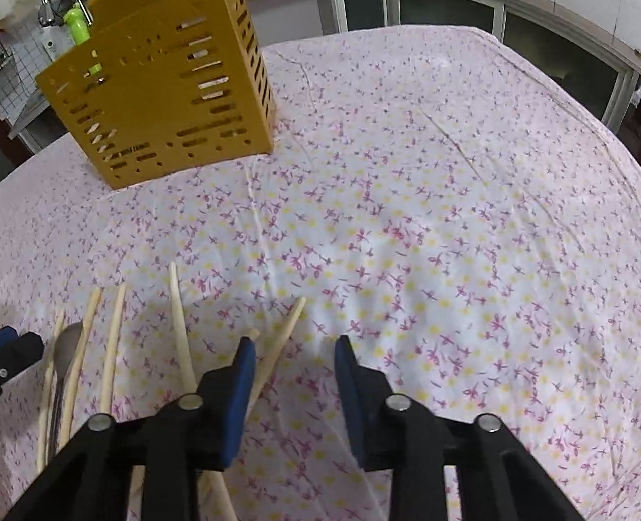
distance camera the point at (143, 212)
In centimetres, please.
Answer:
Roughly 20.0 centimetres.
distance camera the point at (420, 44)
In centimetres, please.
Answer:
Roughly 29.4 centimetres.
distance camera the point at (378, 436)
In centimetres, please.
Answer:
Roughly 6.9 centimetres.
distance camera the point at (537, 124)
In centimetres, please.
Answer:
Roughly 20.3 centimetres.
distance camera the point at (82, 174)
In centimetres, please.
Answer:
Roughly 25.0 centimetres.
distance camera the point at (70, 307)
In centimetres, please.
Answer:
Roughly 16.5 centimetres.
